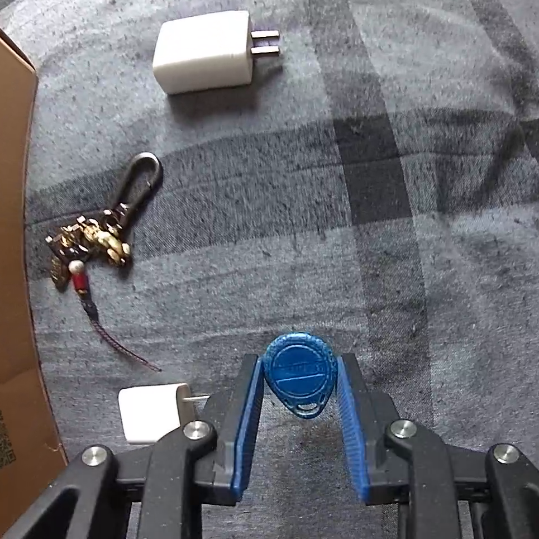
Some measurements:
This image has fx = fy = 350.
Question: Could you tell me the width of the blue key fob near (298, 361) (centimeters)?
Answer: Probably around 2.9 cm.

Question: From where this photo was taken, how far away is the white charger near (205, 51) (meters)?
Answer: The white charger near (205, 51) sits about 0.139 m away.

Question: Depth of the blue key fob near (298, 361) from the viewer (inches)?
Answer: Somewhere near 4.6 in.

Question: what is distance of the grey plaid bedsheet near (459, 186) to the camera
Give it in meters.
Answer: Close to 0.150 m.

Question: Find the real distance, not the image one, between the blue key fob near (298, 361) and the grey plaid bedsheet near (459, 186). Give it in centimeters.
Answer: Around 11.1 cm.

